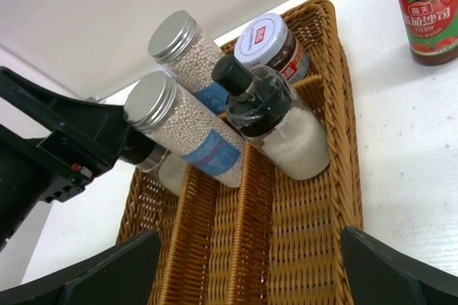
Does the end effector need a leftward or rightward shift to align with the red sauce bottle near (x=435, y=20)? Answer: To reach the red sauce bottle near (x=435, y=20), the hand has to go right.
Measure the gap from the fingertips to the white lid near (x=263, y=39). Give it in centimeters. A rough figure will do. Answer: The straight-line distance between the gripper tips and the white lid near (x=263, y=39) is 24 cm.
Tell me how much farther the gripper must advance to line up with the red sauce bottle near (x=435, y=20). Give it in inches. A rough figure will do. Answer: Only counting the approach direction, the red sauce bottle near (x=435, y=20) is forward of the fingertip plane by 8 in.
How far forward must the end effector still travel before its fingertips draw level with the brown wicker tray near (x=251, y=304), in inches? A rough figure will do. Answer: Counting only the direction the gripper points, the brown wicker tray near (x=251, y=304) is ahead of the jaw tips by 1 in.
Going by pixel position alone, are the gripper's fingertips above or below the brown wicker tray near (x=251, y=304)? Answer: The gripper's fingertips appear above the brown wicker tray near (x=251, y=304) in the photo.
